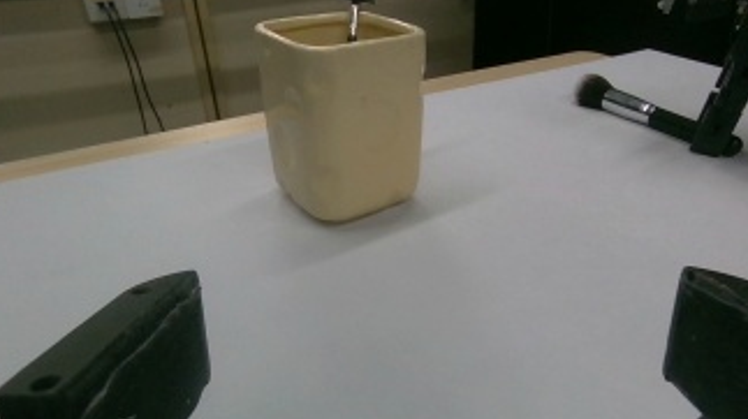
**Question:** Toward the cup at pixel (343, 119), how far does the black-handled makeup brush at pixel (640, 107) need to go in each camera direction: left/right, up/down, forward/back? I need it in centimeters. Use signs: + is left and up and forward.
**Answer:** [25, -6, -18]

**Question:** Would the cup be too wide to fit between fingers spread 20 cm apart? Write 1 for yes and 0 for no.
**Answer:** 0

